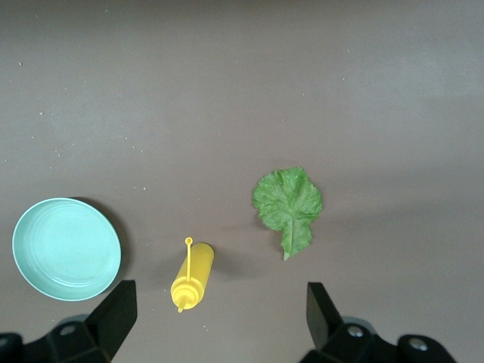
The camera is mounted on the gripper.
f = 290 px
(1) Answer false or true: in the wrist camera view, the gripper is to the left of the lettuce leaf.
Solution: true
(2) If only the gripper can be moved, which way, left or right, should it go in the camera image to line up with the yellow squeeze bottle at (187,290)?
Solution: left
(3) Scanning upward from the bottom edge of the image, which of the lettuce leaf or the yellow squeeze bottle at (187,290) do you hit first?
Solution: the yellow squeeze bottle
(4) Which way does the lettuce leaf slide in the picture if it's pulled away from the yellow squeeze bottle at (187,290), right or left?
Solution: right
